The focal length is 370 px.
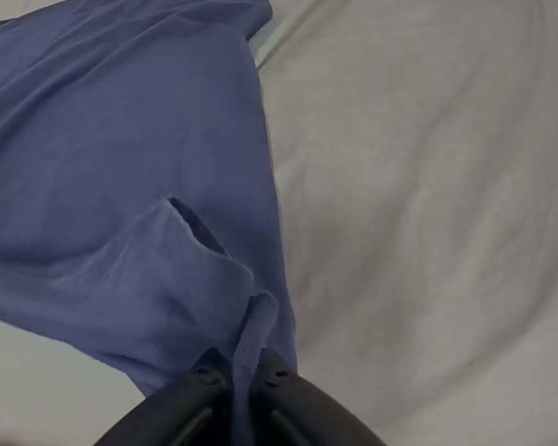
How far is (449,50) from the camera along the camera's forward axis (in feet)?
1.19

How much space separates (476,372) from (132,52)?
0.42 meters

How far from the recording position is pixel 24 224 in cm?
24.5

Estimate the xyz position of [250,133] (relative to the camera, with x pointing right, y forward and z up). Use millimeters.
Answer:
(-23, 291, 73)

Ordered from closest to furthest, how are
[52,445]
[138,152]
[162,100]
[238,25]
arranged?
[52,445] < [138,152] < [162,100] < [238,25]

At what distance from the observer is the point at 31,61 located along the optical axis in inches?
13.50

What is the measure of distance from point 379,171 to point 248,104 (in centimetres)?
12.7

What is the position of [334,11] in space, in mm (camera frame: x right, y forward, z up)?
(73, 394, 256)

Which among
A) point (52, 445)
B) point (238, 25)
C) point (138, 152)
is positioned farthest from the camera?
point (238, 25)

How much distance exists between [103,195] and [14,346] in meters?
0.14

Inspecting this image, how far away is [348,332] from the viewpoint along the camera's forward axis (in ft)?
0.76

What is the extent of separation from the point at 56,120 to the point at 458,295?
380mm

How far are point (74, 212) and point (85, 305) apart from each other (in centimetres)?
9.6

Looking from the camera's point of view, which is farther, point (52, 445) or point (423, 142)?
point (423, 142)

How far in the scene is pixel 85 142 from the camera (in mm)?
286

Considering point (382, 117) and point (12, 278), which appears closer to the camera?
point (12, 278)

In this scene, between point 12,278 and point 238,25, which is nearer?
point 12,278

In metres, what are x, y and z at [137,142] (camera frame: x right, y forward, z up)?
(-0.118, 0.284, 0.067)

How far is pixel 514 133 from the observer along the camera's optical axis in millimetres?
305

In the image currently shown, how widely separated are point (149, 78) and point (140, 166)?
0.11 meters

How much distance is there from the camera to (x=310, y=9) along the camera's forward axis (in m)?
0.40

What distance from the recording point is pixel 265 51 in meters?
0.35

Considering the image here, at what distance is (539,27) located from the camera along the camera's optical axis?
0.39 m
